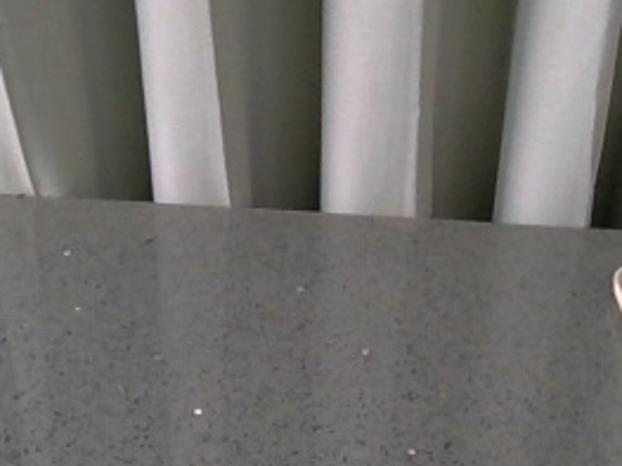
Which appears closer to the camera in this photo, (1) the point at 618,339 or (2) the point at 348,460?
(2) the point at 348,460

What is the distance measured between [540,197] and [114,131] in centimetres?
32.7

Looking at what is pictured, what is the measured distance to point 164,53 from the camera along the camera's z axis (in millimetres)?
656

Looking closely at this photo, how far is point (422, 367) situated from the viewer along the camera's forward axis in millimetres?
531

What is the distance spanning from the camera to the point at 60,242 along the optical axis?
66.8 cm

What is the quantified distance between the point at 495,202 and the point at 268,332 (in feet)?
0.834

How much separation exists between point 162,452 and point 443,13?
35.9 centimetres

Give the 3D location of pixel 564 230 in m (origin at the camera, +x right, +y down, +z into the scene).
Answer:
(0.184, -0.001, 0.689)

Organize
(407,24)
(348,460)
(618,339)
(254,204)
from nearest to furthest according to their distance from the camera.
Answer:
(348,460)
(618,339)
(407,24)
(254,204)

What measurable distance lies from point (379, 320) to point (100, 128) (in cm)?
29.1

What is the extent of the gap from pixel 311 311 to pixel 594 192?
10.51 inches

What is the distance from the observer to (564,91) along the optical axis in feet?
2.131

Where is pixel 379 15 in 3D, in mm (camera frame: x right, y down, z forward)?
(45, -141, 630)

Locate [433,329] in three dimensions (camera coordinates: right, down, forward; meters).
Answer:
(0.074, 0.059, 0.568)

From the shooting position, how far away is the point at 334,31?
644mm

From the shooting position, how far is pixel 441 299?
1.970ft

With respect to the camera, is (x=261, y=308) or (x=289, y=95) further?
(x=289, y=95)

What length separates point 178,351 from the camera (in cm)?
54.4

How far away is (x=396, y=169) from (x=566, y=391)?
238mm

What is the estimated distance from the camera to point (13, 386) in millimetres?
511

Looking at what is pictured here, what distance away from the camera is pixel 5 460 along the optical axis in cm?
45.6

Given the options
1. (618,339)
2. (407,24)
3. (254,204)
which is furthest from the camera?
(254,204)
